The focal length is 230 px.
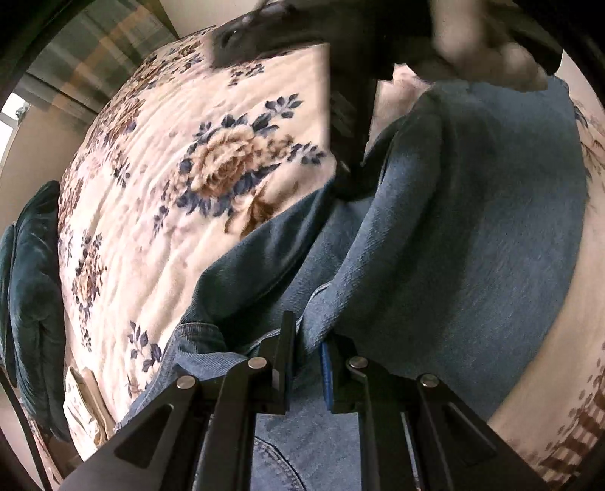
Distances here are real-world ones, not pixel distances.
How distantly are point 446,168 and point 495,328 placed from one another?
0.12 metres

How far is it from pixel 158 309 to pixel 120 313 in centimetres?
10.6

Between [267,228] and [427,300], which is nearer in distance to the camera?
[427,300]

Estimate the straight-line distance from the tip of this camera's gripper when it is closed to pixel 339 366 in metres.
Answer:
0.06

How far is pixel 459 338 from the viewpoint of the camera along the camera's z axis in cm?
12.7

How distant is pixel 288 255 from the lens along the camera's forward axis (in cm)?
16.4

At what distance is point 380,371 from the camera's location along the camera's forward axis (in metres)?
0.07

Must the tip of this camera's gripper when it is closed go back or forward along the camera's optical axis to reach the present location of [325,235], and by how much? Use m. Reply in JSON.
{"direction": "forward", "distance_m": 0.029}

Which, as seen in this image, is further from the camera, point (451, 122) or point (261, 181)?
point (261, 181)

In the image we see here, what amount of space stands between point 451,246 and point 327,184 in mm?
102

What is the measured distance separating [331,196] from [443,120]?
122 mm

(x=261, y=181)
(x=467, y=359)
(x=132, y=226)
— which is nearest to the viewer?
(x=467, y=359)

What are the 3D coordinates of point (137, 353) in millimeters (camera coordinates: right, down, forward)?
(-223, 132, 227)

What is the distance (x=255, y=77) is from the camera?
0.906ft

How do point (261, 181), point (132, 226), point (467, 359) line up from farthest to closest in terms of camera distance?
point (132, 226), point (261, 181), point (467, 359)

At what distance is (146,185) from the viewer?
0.29 m

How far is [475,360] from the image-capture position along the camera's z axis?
120mm

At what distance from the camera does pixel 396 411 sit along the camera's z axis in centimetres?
5.2

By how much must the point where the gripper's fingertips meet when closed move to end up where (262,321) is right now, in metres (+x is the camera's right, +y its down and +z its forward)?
(-0.030, 0.014, 0.033)

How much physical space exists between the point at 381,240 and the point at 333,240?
4.8cm

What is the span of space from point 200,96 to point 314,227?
35.6 centimetres

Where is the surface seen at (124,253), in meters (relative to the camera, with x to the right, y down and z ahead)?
(-0.277, -0.003, 0.276)

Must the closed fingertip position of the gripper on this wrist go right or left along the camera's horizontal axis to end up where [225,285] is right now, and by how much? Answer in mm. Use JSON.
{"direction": "left", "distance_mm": 57}

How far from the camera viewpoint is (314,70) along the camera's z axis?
0.24 meters

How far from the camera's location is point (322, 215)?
164 mm

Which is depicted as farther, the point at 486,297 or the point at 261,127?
the point at 261,127

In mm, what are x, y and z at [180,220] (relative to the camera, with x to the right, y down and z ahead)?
(-145, -41, 242)
